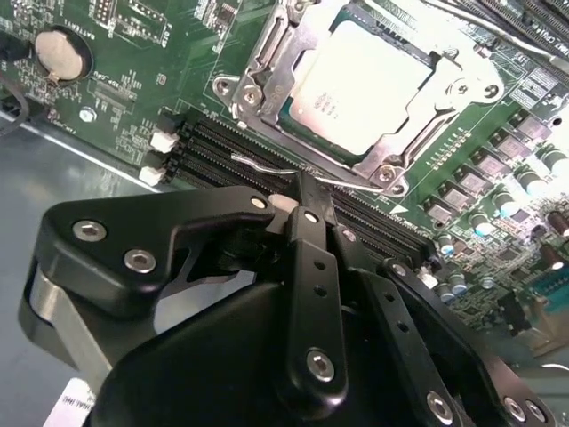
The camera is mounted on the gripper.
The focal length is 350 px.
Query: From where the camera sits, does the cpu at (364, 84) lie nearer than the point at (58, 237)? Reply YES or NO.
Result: NO
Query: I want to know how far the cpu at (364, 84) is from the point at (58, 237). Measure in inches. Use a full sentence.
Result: A string stretched from the cpu at (364, 84) to the point at (58, 237) would measure 4.6in.
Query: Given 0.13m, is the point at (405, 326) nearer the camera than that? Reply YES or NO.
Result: YES
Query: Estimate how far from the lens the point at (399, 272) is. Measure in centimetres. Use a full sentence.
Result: From the viewpoint of this photo, the point at (399, 272) is 11.7cm away.
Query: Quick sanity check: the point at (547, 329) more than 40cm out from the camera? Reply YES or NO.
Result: NO
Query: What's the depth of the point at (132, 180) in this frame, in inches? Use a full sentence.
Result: In this image, the depth of the point at (132, 180) is roughly 7.1in.
